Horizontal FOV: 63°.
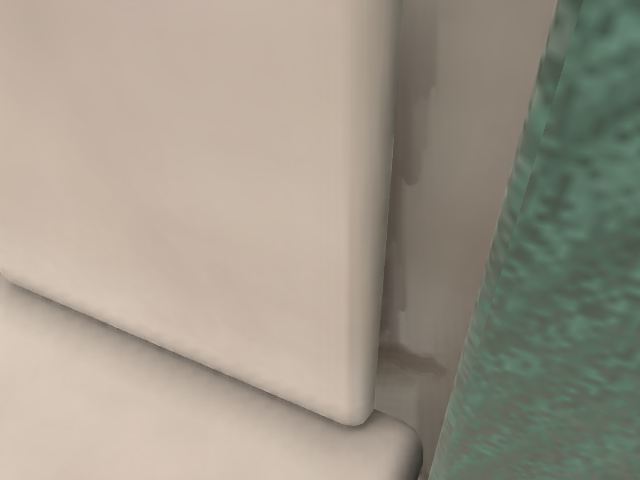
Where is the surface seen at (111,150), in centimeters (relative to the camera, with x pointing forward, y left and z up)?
(32.8, 13.2, 5.7)

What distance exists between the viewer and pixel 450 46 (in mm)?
304

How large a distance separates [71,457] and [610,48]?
1.556 feet

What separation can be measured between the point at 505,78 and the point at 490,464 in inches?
8.34

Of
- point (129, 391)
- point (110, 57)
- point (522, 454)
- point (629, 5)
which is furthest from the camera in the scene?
point (129, 391)

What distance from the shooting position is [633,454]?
0.203 m

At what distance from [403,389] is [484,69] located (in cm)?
37.1

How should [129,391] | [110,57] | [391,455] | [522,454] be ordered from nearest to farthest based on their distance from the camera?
[522,454], [110,57], [391,455], [129,391]

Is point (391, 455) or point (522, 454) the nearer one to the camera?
point (522, 454)

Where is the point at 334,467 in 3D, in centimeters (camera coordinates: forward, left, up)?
(41.9, -1.2, -18.4)

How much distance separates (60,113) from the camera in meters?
0.327

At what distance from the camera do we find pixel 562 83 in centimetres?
12.7

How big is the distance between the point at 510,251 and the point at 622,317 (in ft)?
0.131

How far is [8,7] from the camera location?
28.5cm

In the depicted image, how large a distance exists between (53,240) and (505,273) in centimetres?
40.4

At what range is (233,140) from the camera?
0.275 meters

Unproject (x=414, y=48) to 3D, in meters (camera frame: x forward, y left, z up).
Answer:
(0.314, -0.057, 0.116)

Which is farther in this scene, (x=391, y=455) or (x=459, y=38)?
(x=391, y=455)

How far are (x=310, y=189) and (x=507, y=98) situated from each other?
135 millimetres

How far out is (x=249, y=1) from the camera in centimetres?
21.7

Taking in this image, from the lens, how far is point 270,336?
15.45 inches

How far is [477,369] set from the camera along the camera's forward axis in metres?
0.214

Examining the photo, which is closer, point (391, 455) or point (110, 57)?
point (110, 57)
